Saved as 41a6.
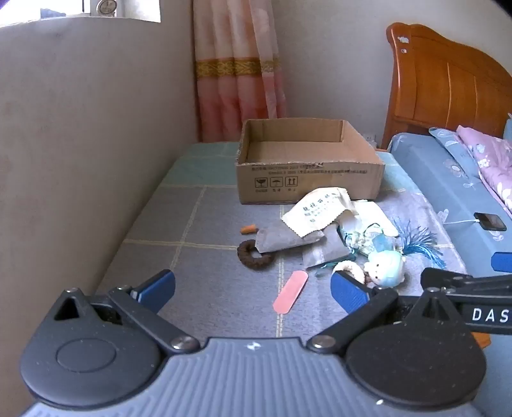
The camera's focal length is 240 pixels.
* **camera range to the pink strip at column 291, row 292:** 27.6 centimeters
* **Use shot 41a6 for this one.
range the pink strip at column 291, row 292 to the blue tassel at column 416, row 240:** 22.8 centimeters
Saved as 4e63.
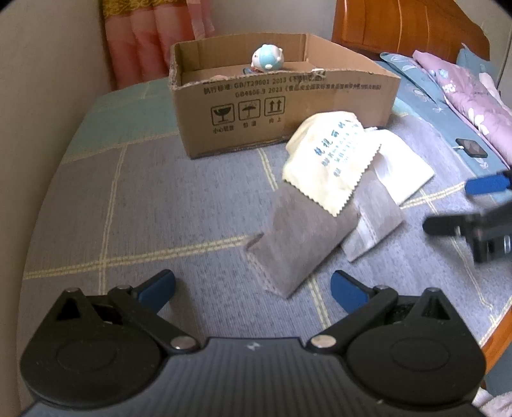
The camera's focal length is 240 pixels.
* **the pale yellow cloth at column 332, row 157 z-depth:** 18.0 centimeters
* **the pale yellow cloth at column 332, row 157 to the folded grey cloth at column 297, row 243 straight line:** 8.0 centimeters
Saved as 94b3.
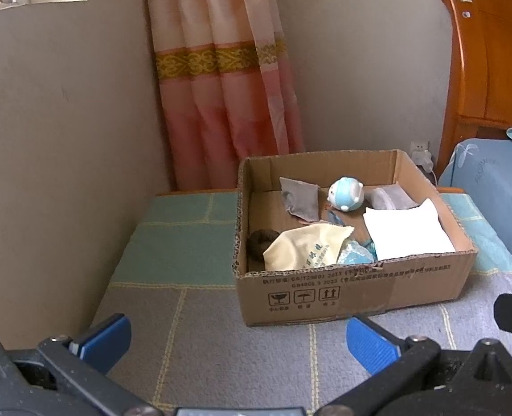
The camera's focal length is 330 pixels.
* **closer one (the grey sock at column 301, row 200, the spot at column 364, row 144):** the grey sock at column 301, row 200
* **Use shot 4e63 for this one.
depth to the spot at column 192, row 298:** 14.5 centimeters
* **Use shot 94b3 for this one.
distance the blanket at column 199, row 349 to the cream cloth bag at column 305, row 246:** 16.8 centimeters
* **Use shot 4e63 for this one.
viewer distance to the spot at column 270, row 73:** 17.6 centimeters
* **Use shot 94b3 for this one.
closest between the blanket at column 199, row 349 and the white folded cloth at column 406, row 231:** the blanket
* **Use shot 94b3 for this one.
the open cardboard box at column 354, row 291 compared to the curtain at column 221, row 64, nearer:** the open cardboard box
